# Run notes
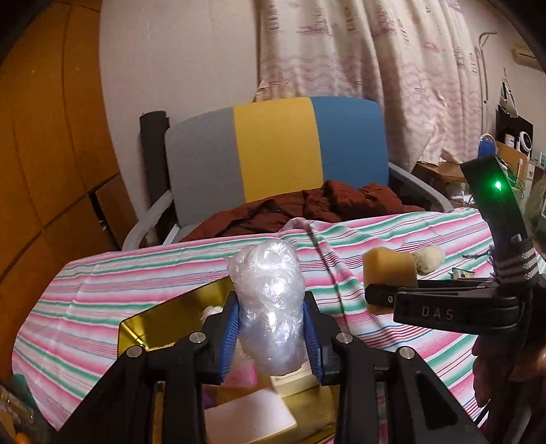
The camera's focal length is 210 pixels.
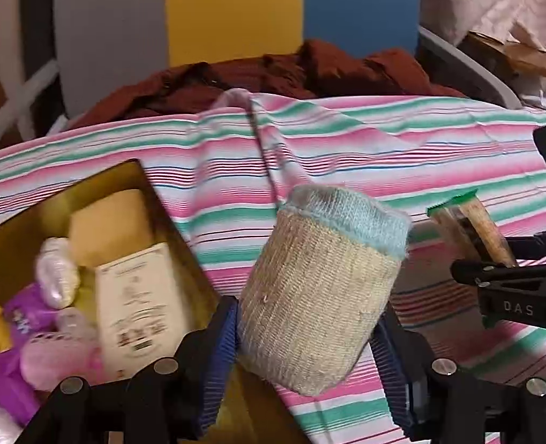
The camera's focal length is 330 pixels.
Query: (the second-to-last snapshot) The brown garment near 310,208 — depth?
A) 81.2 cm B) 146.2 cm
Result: A)
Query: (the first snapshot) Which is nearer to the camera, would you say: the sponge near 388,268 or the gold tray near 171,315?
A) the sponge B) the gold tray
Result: A)
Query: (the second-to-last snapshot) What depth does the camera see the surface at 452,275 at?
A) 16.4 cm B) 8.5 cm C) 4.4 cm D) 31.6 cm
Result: D)
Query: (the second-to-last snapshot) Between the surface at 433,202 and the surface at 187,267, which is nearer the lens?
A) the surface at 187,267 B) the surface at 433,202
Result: A)
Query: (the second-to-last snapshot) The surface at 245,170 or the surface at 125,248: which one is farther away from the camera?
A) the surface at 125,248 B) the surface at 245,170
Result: B)
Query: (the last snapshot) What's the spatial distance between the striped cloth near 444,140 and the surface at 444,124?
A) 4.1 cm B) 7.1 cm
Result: A)
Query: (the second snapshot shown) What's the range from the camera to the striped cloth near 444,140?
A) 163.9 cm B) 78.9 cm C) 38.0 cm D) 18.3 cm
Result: C)
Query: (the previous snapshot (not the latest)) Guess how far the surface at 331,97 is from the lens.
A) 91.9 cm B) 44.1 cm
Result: A)
